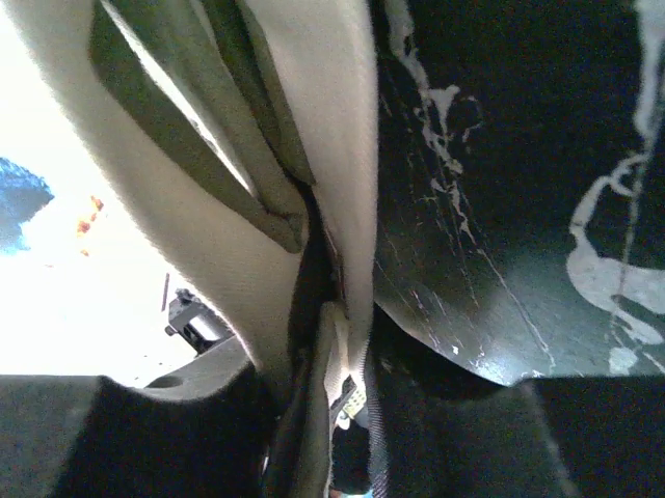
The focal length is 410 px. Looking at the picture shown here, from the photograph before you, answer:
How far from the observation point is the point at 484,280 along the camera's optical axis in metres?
0.098

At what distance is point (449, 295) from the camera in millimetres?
126

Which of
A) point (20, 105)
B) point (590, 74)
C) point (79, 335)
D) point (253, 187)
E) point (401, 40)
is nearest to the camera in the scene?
point (590, 74)

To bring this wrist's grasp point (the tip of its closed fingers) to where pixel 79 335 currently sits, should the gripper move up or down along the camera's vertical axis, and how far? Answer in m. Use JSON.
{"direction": "down", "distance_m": 0.132}

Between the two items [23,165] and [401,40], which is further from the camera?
[23,165]

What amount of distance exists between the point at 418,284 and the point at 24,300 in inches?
30.27

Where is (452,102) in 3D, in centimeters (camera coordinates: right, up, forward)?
(1.9, 2.4, 6.4)

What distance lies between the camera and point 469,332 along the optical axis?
0.440 ft

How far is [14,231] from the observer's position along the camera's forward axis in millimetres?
630

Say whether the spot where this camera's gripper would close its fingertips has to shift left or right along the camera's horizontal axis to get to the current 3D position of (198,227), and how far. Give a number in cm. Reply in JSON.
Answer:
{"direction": "left", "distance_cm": 2.1}

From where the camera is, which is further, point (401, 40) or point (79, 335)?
point (79, 335)

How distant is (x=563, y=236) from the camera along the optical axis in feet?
0.209

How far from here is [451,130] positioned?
6.9 cm

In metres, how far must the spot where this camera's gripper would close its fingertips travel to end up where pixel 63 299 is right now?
0.731

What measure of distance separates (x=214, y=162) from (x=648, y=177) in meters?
0.068

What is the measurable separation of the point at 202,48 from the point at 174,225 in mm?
32

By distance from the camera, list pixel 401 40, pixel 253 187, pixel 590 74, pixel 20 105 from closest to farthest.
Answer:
pixel 590 74 < pixel 401 40 < pixel 253 187 < pixel 20 105

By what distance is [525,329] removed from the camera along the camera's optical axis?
0.098m

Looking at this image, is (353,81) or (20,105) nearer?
(353,81)

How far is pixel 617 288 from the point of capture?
0.062m

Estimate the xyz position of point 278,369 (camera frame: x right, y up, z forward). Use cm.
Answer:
(-1.1, -2.3, 8.0)

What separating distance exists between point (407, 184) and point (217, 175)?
0.044 meters

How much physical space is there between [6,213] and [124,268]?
0.190m

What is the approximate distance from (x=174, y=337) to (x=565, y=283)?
449 millimetres

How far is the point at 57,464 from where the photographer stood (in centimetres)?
2.9

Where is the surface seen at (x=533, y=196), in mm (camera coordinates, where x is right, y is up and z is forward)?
(31, 9, 63)

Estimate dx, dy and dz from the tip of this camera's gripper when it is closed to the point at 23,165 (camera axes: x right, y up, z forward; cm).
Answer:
(-45.9, 15.1, 45.1)
